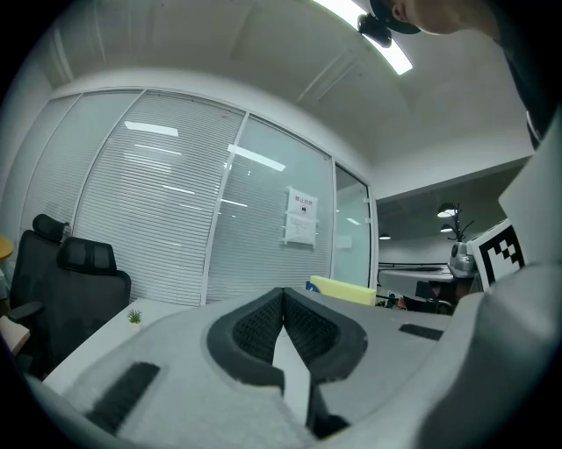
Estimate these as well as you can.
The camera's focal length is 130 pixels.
> What is the distance between the camera and the point at (298, 212)? Tell me briefly.
About 1.11 m.
> What's the camera depth reading for the point at (306, 183)? Tell me briefly.
Maybe 1.23 m.
> Depth of the point at (316, 152) minus depth of the point at (265, 160)? Tell me briefly.
Looks like 0.33 m.
> For the point at (374, 203) and the point at (299, 276), how much farther from the camera is the first? Answer in a sentence.
The point at (374, 203) sits 0.84 m further back.
> Q: distance between the point at (298, 212) and the point at (299, 276)? Tell me briefly.
Estimated: 0.54 m.
> Distance of the point at (334, 105) from the lens? Tell me briefly.
Roughly 1.62 m from the viewpoint.
